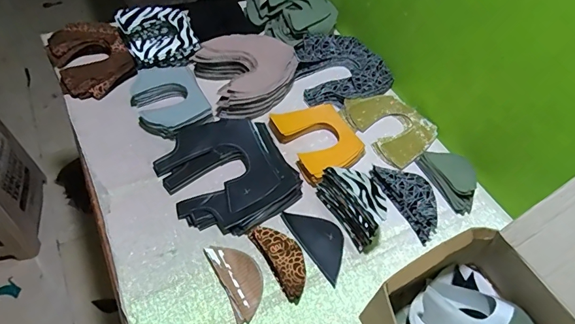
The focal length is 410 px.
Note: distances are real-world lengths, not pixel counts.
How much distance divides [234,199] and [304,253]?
132mm

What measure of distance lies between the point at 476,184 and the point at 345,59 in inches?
14.56

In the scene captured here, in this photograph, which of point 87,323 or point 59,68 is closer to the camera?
point 59,68

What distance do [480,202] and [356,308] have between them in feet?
0.97

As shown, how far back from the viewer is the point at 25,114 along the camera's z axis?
1573 mm

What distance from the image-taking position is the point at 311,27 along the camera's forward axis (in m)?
0.86

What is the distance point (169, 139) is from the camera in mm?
704

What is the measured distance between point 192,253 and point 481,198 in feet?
1.57

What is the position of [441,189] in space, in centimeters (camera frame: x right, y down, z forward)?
(25.7, 4.6, 68.9)

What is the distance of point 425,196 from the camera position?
673 mm

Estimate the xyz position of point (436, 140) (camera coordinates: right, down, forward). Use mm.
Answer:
(278, -40, 766)

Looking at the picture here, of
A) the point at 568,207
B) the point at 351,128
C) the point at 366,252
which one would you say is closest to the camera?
the point at 568,207

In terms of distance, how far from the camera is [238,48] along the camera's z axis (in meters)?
0.80

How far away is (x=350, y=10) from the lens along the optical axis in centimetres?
89.7

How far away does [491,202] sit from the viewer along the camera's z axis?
693mm

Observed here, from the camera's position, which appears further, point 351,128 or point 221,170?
point 351,128

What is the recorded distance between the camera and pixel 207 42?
0.80m

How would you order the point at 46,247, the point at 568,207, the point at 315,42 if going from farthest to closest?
the point at 46,247, the point at 315,42, the point at 568,207

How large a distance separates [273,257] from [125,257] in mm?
205

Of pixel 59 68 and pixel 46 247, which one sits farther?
pixel 46 247

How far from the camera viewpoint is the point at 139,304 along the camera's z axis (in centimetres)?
53.3

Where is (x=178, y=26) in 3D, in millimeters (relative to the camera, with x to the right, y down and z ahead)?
(-222, -275, 836)

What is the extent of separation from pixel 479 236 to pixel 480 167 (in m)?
0.19
